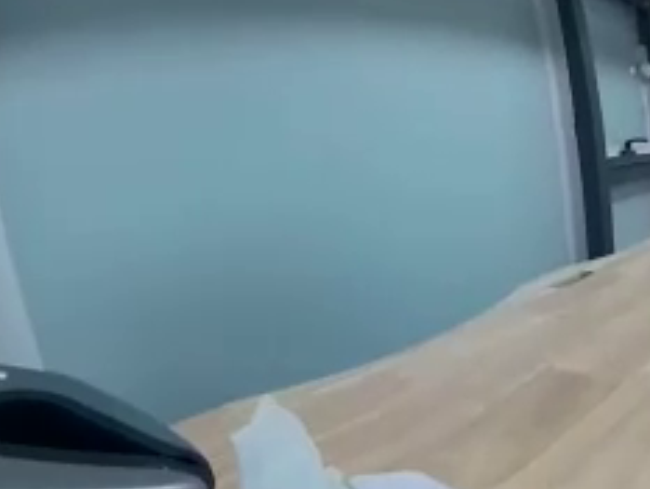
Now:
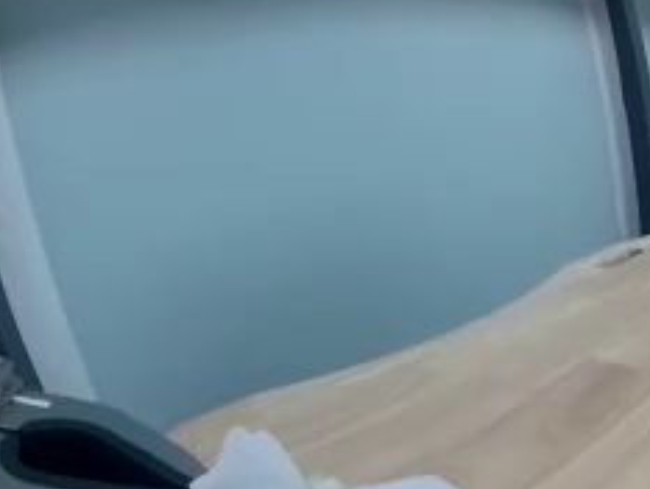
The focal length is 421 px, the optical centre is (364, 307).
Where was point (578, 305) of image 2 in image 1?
[535, 321]
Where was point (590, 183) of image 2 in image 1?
[541, 208]
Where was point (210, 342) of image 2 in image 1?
[175, 353]
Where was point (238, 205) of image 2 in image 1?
[208, 217]
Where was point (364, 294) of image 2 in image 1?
[327, 309]
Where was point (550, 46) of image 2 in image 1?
[510, 77]
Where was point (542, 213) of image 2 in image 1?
[497, 236]
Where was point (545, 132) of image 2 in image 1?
[501, 159]
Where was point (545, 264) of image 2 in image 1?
[498, 283]
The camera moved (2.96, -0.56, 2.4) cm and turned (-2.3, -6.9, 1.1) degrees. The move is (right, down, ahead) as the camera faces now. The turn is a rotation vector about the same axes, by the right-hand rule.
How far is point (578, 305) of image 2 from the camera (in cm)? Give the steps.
In image 1: (535, 321)
Lens distortion: too large to triangulate
Estimated depth ≈ 48.4 cm
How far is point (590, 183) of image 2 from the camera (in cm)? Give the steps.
In image 1: (541, 208)
Lens distortion: too large to triangulate
Estimated depth ≈ 116.8 cm
